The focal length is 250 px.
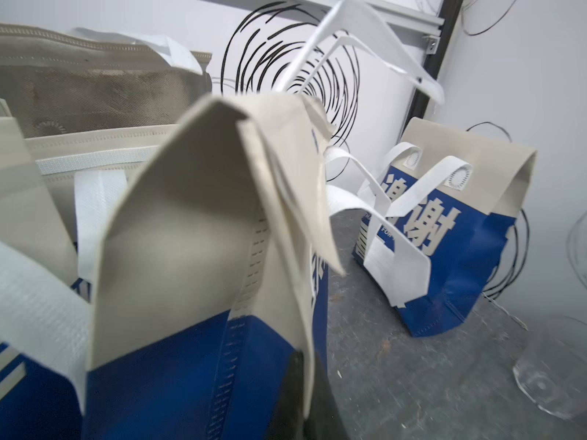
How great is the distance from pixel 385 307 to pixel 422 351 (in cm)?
7.8

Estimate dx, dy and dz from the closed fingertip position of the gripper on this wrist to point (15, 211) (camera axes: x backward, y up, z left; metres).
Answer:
(-0.021, 0.055, 0.129)

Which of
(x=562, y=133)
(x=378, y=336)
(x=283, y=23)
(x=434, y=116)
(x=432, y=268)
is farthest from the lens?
(x=434, y=116)

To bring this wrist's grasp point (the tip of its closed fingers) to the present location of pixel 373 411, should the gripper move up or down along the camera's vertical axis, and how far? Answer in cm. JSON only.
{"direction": "down", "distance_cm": 15.4}

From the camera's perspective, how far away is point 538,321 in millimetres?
426

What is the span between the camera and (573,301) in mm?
379

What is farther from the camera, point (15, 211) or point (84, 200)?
point (84, 200)

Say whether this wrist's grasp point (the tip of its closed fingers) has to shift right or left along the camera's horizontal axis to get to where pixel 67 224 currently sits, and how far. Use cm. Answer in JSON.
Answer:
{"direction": "left", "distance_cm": 14.1}

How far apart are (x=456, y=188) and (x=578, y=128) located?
26.3cm

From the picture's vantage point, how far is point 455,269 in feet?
0.999

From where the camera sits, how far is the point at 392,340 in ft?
1.160

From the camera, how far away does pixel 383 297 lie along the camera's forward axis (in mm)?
420

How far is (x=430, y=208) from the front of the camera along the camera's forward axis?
1.073ft

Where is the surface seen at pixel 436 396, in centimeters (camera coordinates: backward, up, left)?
(-29.4, -20.4, -17.6)

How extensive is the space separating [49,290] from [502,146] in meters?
0.392

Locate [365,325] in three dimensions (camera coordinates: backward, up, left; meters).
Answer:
(-0.369, -0.151, -0.110)

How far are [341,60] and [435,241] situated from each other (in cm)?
43.1

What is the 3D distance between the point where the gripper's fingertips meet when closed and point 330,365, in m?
0.256

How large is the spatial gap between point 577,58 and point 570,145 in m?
0.121

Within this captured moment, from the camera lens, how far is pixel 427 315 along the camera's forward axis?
333 mm

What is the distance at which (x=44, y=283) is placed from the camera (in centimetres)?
9.9

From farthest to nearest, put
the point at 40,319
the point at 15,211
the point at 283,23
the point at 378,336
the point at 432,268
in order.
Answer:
the point at 283,23 > the point at 378,336 > the point at 432,268 > the point at 15,211 > the point at 40,319

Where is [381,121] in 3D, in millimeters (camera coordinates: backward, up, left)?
(-645, 244, -235)

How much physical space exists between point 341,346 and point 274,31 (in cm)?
53.7

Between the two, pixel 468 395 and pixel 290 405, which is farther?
pixel 468 395

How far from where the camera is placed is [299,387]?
71 mm
